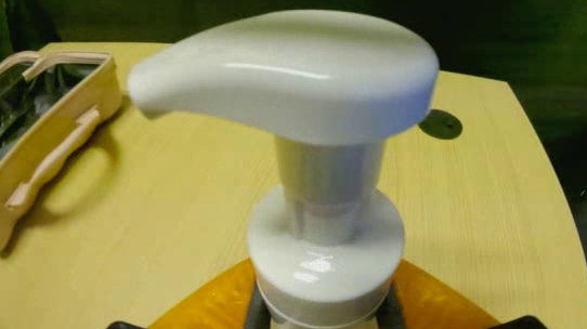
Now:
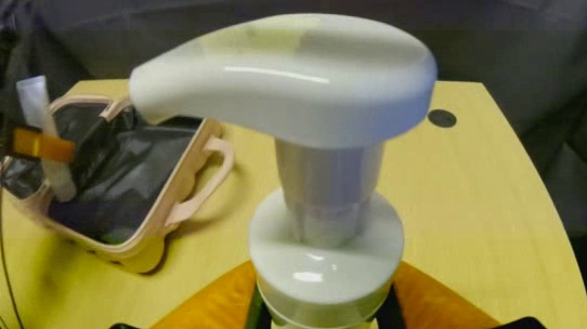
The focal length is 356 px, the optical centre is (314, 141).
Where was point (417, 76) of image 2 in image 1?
on the gripper
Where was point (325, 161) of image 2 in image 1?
on the gripper
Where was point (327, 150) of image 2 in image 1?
on the gripper
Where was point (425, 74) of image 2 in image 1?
on the gripper
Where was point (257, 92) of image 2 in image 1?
on the gripper
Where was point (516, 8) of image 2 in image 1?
out of view
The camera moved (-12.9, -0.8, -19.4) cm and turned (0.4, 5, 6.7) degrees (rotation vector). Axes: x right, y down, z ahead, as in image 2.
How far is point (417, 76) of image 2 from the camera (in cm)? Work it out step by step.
In image 1: it moves with the camera, so can't triangulate
Estimated depth ~ 6.1 cm
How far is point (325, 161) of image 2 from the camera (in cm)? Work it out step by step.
In image 1: it moves with the camera, so can't triangulate
Estimated depth ~ 6.9 cm
